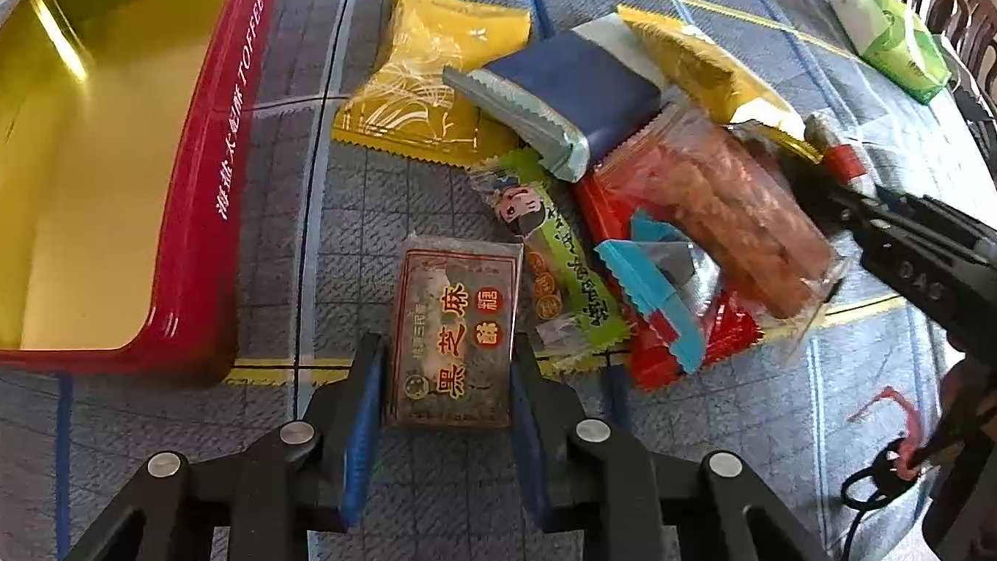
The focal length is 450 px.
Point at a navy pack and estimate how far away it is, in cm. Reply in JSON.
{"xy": [565, 92], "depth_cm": 15.4}
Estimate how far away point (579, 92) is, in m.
0.16
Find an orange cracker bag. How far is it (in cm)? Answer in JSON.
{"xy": [734, 210], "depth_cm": 13.3}
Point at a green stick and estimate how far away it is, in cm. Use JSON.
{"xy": [551, 261], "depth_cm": 14.1}
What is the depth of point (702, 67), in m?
0.15
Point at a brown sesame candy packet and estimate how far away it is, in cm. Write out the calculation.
Pixel: (456, 320)
Opposite edges: (444, 426), (460, 240)
Size in pixels = sqrt((460 - 444)^2 + (426 - 240)^2) = 187 px
True size: about 4.7 cm
Depth = focal length * true size / size in pixels = 450 * 4.7 / 187 = 11.3 cm
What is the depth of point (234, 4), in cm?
14.7
